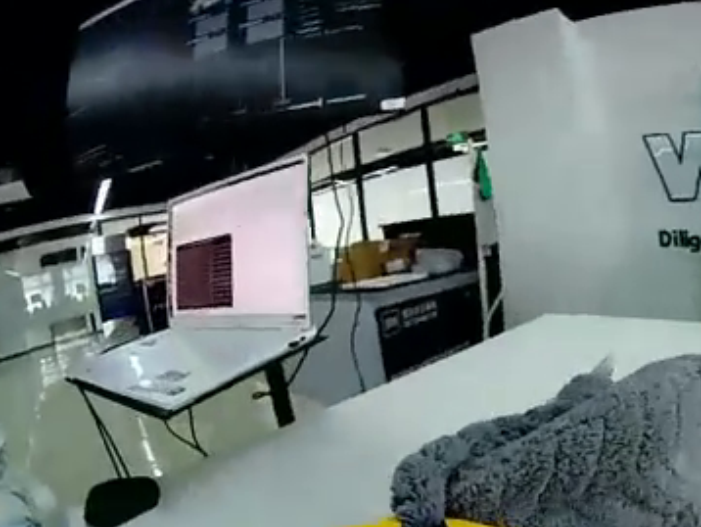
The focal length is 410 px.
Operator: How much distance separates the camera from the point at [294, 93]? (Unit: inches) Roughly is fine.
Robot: 22
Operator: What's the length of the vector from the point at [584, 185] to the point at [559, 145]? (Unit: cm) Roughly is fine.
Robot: 32
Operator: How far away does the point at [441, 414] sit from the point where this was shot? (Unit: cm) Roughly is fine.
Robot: 53
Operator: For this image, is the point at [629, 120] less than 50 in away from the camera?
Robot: No.
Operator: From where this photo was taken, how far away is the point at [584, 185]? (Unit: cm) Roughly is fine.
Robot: 231
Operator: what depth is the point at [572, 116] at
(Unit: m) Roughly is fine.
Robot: 2.32
